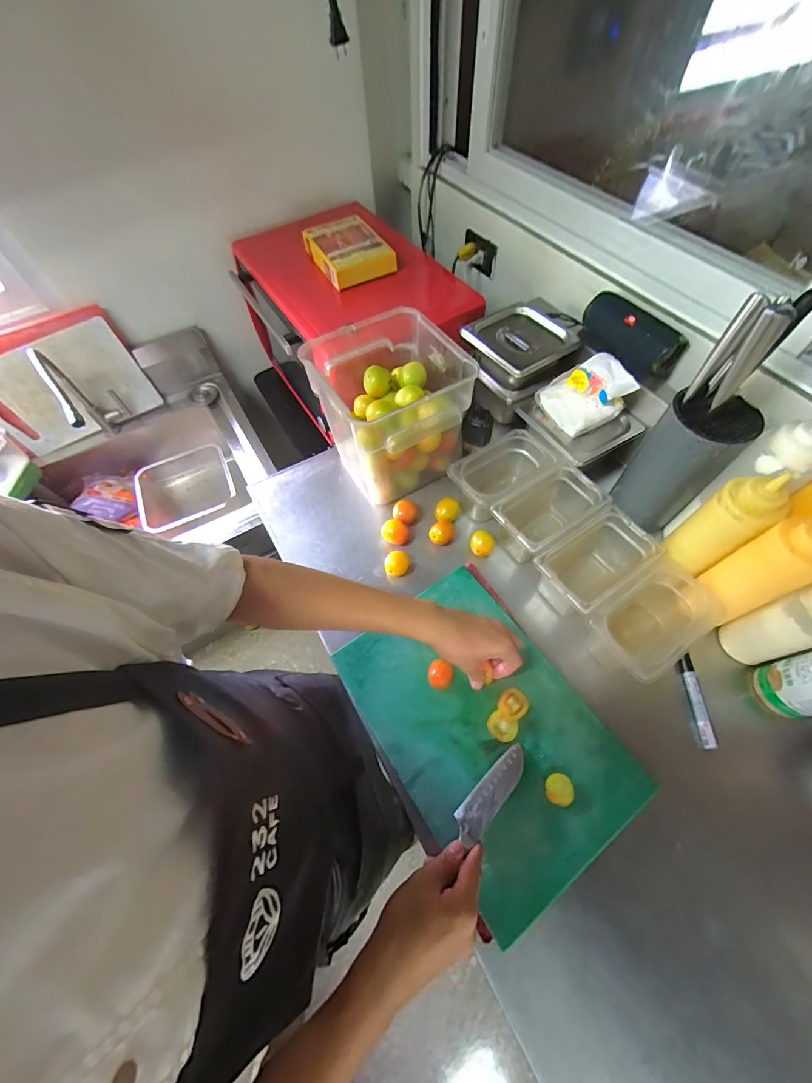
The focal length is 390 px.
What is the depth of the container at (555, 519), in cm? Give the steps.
Opposite edges: (499, 541), (589, 479)
True size: about 18.5 cm
Size in the image = sqrt((589 - 499)^2 + (541 - 479)^2) = 109 px
Depth = focal length * true size / size in the image = 390 * 18.5 / 109 = 66.2 cm
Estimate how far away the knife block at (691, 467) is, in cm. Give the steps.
Opposite edges: (623, 511), (741, 396)
True size: about 25.7 cm
Size in the image = sqrt((741 - 623)^2 + (511 - 396)^2) = 165 px
Depth = focal length * true size / size in the image = 390 * 25.7 / 165 = 60.7 cm
